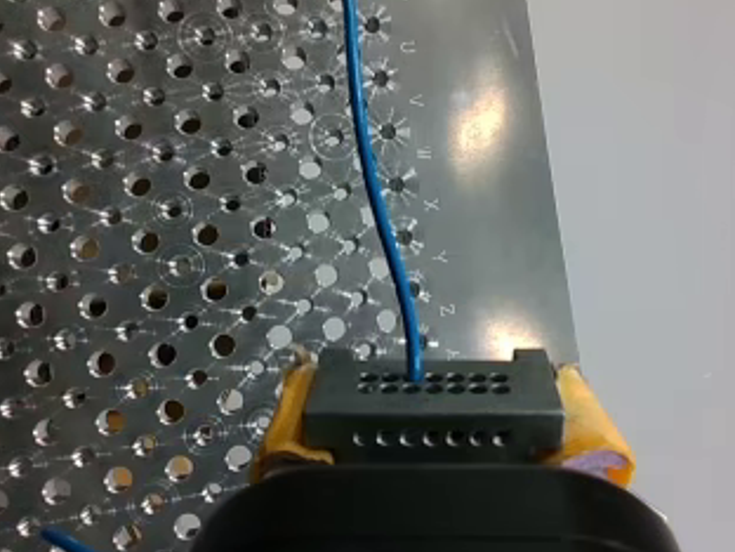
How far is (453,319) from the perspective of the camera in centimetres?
26.5

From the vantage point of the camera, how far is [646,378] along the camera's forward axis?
28.1cm

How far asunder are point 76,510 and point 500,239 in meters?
0.177

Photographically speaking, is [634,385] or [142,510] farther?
[634,385]

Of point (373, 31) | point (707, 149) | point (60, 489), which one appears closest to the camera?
point (60, 489)

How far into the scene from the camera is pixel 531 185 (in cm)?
27.1

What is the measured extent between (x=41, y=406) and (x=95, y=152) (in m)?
0.088

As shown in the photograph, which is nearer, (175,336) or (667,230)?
(175,336)

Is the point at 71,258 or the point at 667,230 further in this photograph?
the point at 667,230

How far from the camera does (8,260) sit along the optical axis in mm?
250

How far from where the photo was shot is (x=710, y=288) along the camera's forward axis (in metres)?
0.286

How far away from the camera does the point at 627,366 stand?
280 mm

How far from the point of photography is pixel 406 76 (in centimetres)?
26.9

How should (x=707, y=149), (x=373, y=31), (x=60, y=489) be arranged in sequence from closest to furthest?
(x=60, y=489), (x=373, y=31), (x=707, y=149)

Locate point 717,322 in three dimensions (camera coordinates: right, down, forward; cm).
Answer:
(14.5, 1.9, 28.6)

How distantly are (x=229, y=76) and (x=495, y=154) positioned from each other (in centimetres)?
10.2

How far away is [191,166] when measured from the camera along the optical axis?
0.846 feet

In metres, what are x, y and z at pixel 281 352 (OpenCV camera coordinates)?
(-0.031, 0.028, 0.257)

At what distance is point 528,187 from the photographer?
0.271 meters

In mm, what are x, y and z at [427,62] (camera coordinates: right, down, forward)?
(23, -81, 270)

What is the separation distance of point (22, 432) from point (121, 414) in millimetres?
32

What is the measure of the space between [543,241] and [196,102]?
0.450 feet

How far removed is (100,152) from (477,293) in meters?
0.142
